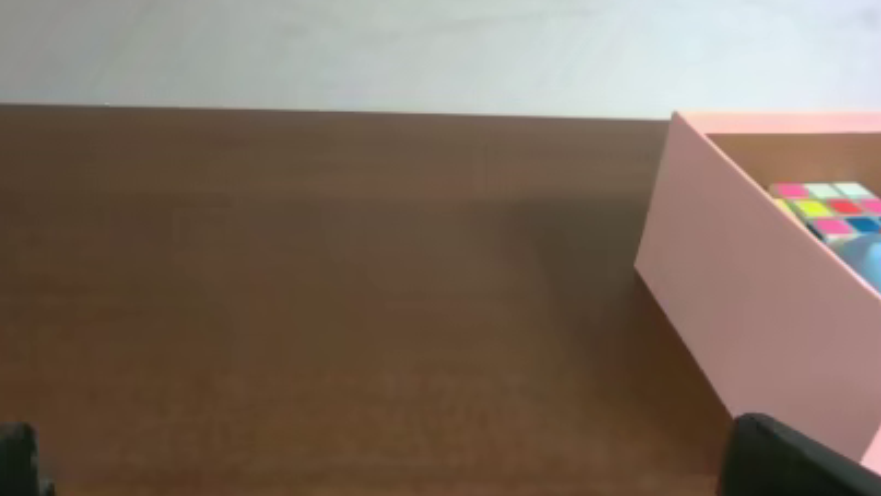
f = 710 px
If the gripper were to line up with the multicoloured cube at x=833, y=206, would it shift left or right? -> right
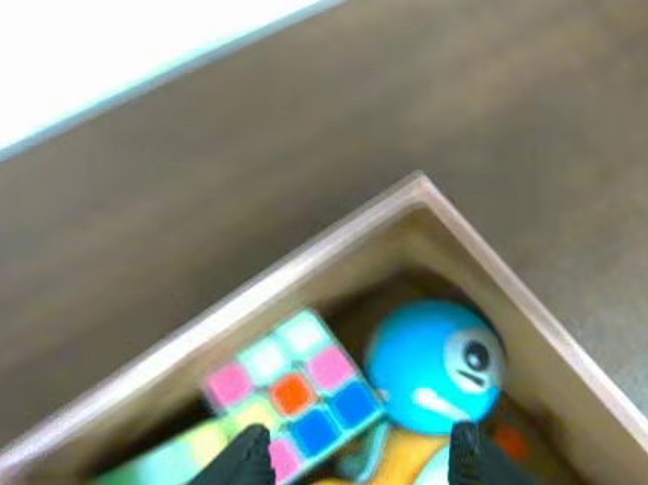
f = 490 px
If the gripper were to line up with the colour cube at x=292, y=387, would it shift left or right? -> left
